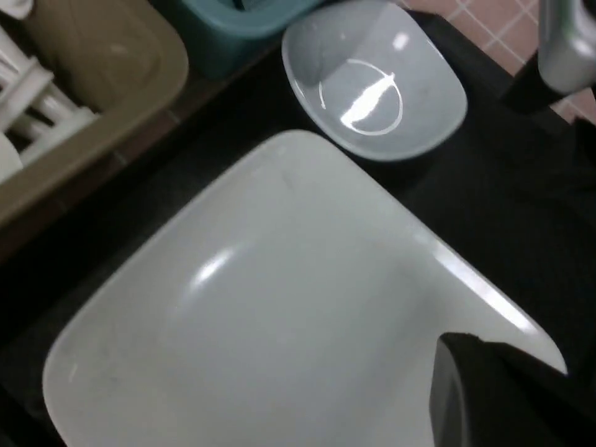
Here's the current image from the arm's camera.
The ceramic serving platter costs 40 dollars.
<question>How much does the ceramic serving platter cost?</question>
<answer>40 dollars</answer>
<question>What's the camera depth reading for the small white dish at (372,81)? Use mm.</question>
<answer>437 mm.</answer>
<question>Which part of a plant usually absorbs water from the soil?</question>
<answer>The roots usually absorb water from the soil.</answer>
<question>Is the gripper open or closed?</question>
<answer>The gripper looks open.</answer>
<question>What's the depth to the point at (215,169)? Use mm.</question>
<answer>360 mm.</answer>
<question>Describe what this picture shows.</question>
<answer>A large white plate and a small pale dish sit on a dark surface, with a brown bin holding white items and a blue-green container nearby.</answer>
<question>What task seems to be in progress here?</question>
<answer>Handling or sorting dishes</answer>
